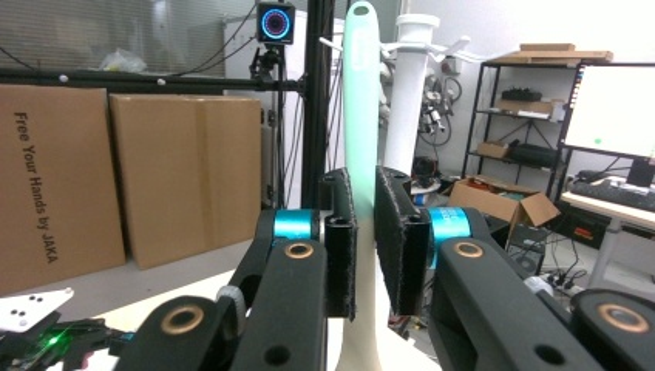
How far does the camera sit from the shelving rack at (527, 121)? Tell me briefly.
It's 2.81 m away.
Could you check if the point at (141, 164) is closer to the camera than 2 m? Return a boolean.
true
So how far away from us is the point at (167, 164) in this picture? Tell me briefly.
Maybe 1.79 m.
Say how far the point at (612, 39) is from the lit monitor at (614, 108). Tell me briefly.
Close to 1.40 m.
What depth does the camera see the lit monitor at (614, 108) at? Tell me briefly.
Approximately 1.34 m.
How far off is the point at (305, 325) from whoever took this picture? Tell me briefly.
That's 0.05 m.
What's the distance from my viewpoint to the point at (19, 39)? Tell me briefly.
It's roughly 1.98 m from the lens.
